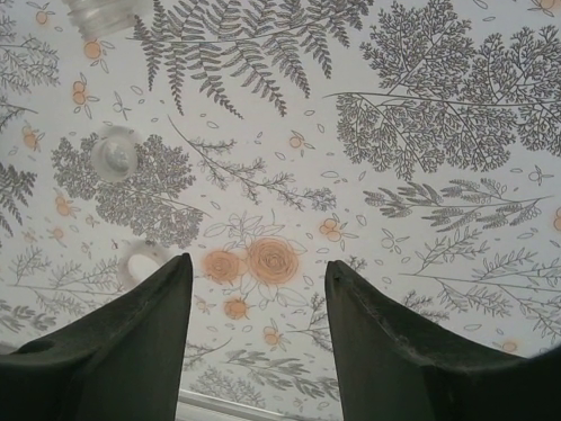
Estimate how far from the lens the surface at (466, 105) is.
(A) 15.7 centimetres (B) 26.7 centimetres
(B)
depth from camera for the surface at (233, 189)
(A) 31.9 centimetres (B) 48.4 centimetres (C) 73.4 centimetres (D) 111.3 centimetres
(A)
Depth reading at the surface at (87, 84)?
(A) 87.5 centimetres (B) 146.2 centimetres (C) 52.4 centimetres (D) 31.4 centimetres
(D)
